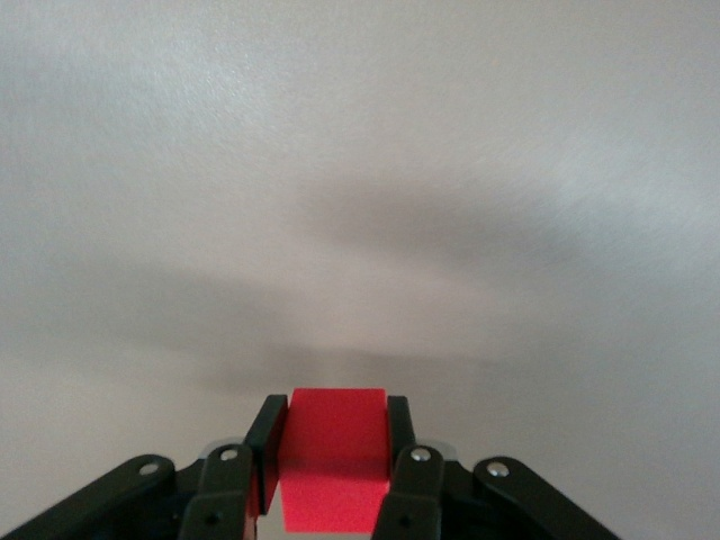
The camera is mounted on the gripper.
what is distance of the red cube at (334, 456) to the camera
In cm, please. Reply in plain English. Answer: The red cube at (334, 456) is at a depth of 13.5 cm.
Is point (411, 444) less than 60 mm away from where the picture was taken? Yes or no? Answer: no
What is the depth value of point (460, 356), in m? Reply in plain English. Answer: The depth of point (460, 356) is 0.221 m.
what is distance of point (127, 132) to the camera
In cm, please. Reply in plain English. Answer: The distance between the lens and point (127, 132) is 19.3 cm.
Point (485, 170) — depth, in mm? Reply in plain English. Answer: Relative to the camera, point (485, 170) sits at a depth of 196 mm.
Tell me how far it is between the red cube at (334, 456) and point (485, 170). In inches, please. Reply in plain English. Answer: The real-world distance between the red cube at (334, 456) and point (485, 170) is approximately 5.3 in.
